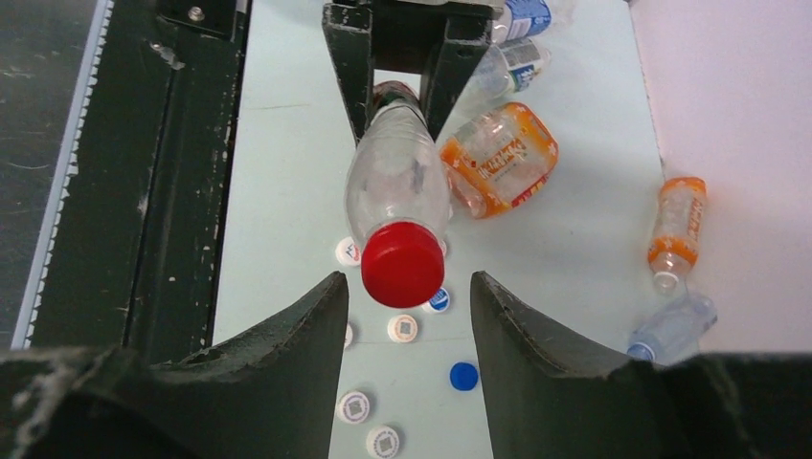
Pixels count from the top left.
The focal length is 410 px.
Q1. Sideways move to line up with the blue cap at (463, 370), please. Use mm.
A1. right 60 mm

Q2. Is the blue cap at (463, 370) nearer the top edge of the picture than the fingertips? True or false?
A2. false

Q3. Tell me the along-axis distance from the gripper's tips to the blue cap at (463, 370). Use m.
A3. roughly 0.086 m

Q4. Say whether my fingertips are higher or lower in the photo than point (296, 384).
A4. higher

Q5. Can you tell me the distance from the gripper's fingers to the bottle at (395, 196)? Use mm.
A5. roughly 36 mm

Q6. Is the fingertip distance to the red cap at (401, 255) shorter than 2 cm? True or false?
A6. true

